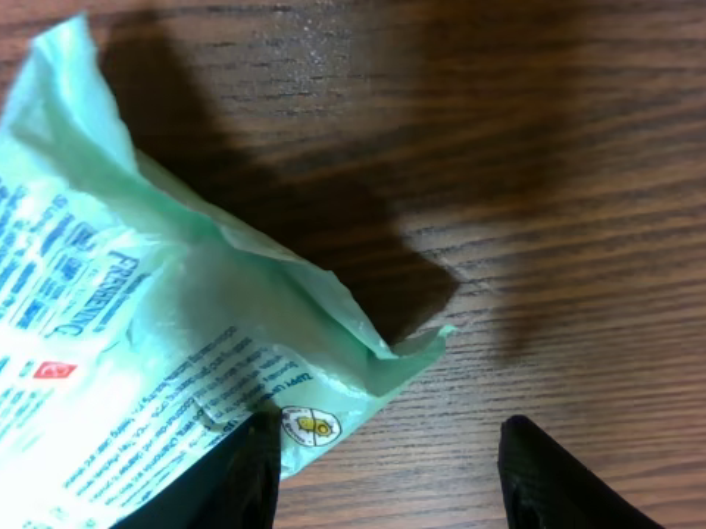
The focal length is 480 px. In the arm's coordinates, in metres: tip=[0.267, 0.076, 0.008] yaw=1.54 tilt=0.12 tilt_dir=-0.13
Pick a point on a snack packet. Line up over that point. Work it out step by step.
Snack packet: at (138, 324)
Spot straight below the gripper: (395, 375)
Offset right in the picture ≈ -0.044 m
Offset up in the picture ≈ 0.027 m
Picture right, in the arm's axes = (cos(yaw), sin(yaw)) = (cos(1.54), sin(1.54)) = (0.031, 1.000)
Picture up, in the arm's axes = (-sin(yaw), cos(yaw)) = (-1.000, 0.031)
Move = offset right × picture right + offset up × picture up = -0.044 × (0.031, 1.000) + 0.027 × (-1.000, 0.031) = (-0.028, -0.043) m
Target = tip + move = (0.267, 0.076) + (-0.028, -0.043) = (0.239, 0.033) m
Distance to move = √((-0.028)² + (-0.043)²) = 0.051 m
Lined up before the move (within 0.02 m)? 0.051 ≥ 0.02, so no
